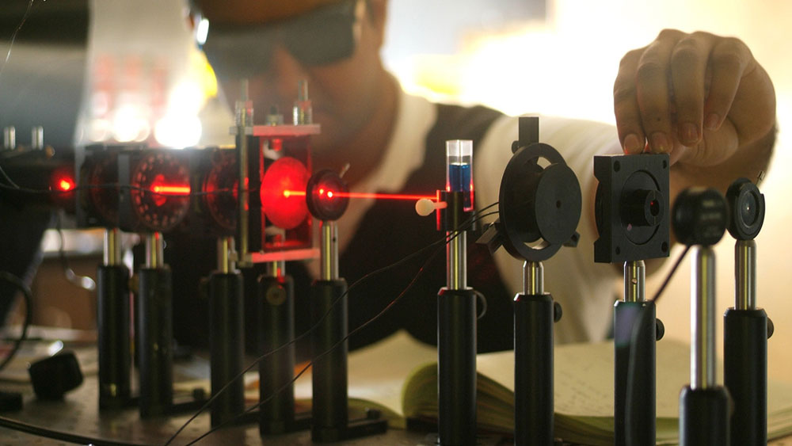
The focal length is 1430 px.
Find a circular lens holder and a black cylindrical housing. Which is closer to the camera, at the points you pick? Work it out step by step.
Circular lens holder: pixel (745, 209), depth ≈ 61.1 cm
Black cylindrical housing: pixel (329, 360), depth ≈ 72.3 cm
Depths: 61.1 < 72.3
Closer to the camera: circular lens holder
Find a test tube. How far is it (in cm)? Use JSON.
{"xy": [460, 169], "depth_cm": 66.0}
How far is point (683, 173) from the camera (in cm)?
75.3
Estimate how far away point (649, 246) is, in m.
0.61
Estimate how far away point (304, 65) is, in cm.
102.4
